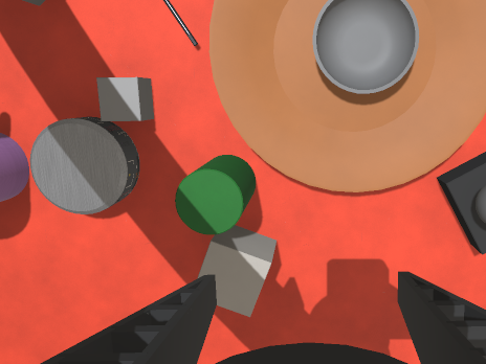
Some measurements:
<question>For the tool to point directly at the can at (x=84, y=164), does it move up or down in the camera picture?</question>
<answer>up</answer>
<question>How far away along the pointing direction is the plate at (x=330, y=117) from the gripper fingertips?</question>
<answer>around 22.4 cm</answer>
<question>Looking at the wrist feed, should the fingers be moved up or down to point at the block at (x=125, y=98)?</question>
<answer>up</answer>
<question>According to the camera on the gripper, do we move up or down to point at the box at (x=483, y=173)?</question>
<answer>up</answer>
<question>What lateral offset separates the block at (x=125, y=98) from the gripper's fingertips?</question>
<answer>left: 15.1 cm</answer>
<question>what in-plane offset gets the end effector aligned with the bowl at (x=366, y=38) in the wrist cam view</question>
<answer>right: 5.2 cm and up: 12.6 cm</answer>
